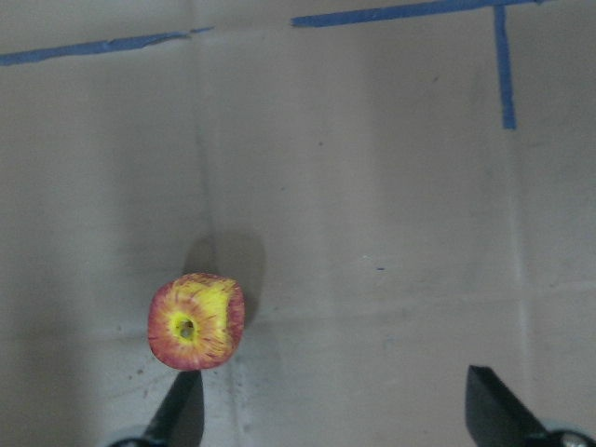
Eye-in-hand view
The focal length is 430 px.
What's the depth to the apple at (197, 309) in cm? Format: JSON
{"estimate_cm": 29.2}
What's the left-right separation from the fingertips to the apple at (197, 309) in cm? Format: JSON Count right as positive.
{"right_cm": -8.2}
